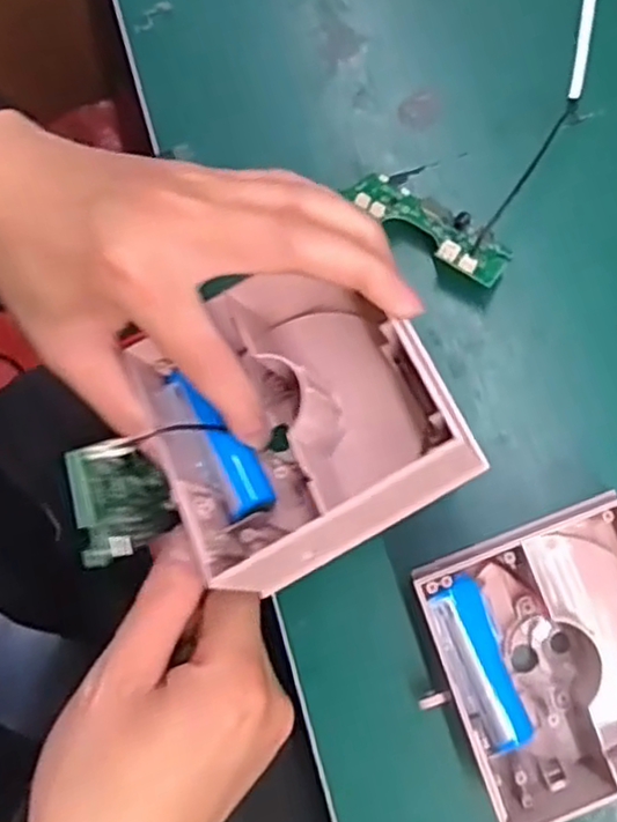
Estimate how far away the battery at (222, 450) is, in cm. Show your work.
Edges: (175, 369), (247, 518)
True size ~ 6.5 cm
Size in the image = sqrt((247 - 175)**2 + (518 - 369)**2) = 165 px
Focal length ~ 790 px
Depth = focal length * true size / size in the image = 790 * 6.5 / 165 = 31.1 cm
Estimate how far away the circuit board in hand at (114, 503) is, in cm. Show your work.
Edges: (110, 439), (133, 555)
True size ~ 4.5 cm
Size in the image = sqrt((133 - 110)**2 + (555 - 439)**2) = 118 px
Depth = focal length * true size / size in the image = 790 * 4.5 / 118 = 30.1 cm
